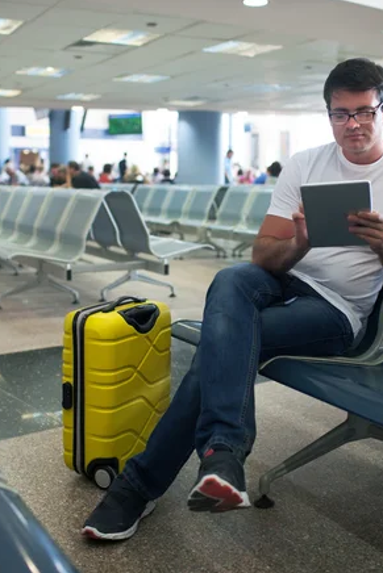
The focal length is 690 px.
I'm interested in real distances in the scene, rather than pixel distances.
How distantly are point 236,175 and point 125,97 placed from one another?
19.9ft

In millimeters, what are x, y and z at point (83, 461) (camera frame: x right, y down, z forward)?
(-318, 517, 2049)

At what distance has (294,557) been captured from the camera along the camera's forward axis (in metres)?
1.69

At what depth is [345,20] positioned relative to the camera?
6833mm

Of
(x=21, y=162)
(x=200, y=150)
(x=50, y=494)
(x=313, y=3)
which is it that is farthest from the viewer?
(x=21, y=162)

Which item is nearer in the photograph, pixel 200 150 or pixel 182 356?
pixel 182 356

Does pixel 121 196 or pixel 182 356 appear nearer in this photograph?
pixel 182 356

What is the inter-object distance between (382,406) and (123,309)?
863 mm

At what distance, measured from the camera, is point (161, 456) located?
178 centimetres

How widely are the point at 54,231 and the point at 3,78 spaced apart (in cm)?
861

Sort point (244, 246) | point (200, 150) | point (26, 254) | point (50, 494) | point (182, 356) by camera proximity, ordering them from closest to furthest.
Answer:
point (50, 494), point (182, 356), point (26, 254), point (244, 246), point (200, 150)

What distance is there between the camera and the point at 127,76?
12.6m

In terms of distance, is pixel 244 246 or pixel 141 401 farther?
pixel 244 246

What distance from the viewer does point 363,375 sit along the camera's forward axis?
1.78 metres

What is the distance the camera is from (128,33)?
9.03 metres

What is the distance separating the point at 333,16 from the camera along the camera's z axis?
6633 mm

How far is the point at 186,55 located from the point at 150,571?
9727 mm

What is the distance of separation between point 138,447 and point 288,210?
86cm

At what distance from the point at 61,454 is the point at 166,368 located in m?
0.48

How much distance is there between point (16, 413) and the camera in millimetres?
2720

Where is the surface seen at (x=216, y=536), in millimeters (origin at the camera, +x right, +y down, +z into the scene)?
(65, 647, 1797)

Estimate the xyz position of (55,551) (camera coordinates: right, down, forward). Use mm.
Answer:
(-123, 241, 635)

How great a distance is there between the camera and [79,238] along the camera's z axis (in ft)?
15.8
